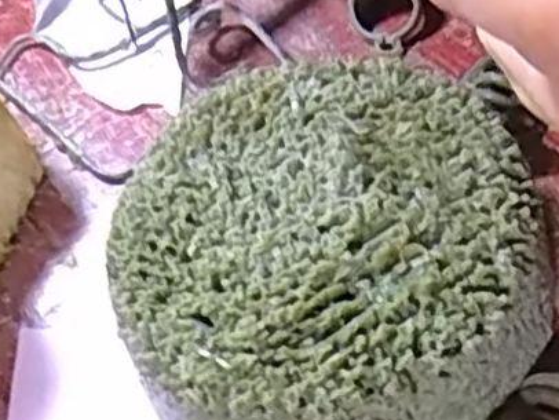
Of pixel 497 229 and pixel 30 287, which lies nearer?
pixel 497 229

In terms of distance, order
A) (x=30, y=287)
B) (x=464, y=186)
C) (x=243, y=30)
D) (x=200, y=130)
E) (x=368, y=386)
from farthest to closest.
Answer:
(x=243, y=30) → (x=30, y=287) → (x=200, y=130) → (x=464, y=186) → (x=368, y=386)

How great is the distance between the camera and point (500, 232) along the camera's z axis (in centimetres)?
19.1

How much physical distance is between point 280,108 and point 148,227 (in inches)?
1.83

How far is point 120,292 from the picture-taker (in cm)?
20.3

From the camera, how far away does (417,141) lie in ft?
0.69

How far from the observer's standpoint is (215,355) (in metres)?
0.19

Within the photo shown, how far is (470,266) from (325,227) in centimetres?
3.3

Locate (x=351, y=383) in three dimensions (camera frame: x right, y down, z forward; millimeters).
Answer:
(15, 35, 177)

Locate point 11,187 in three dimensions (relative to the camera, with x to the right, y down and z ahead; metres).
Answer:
(-0.079, -0.006, 0.268)

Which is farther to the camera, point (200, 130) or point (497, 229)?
point (200, 130)

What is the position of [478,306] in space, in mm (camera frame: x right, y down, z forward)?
(42, 20, 184)

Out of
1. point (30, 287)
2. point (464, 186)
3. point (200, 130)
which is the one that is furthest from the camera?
point (30, 287)

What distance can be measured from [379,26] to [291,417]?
0.16 m

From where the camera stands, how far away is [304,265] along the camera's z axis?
0.19 metres

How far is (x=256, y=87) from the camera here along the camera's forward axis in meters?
0.23

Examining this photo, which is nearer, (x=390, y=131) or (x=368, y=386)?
(x=368, y=386)

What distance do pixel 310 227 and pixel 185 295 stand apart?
3.2 cm

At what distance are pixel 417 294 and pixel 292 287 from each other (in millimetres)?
27

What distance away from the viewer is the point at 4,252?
0.27 m

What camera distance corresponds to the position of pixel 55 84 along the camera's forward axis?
0.31 meters

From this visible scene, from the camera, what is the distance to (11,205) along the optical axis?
26.9 cm
